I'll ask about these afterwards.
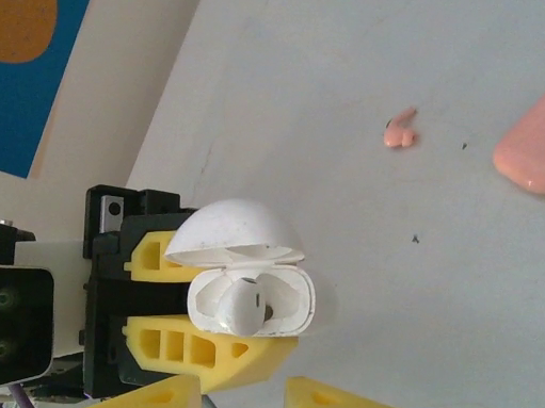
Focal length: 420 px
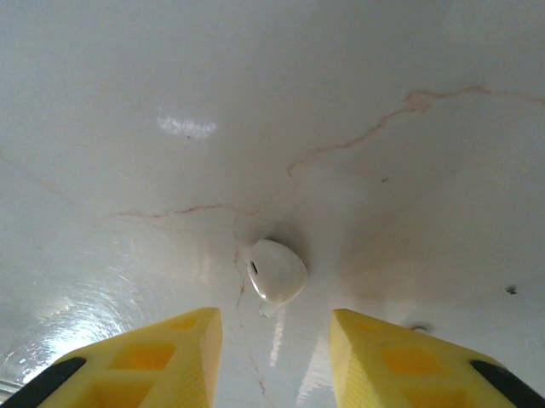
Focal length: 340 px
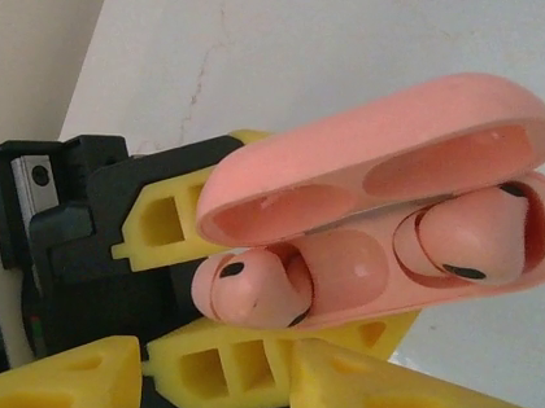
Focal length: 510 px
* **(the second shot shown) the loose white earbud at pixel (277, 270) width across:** 0.6 inches
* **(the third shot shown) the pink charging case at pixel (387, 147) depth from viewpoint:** 2.9 inches
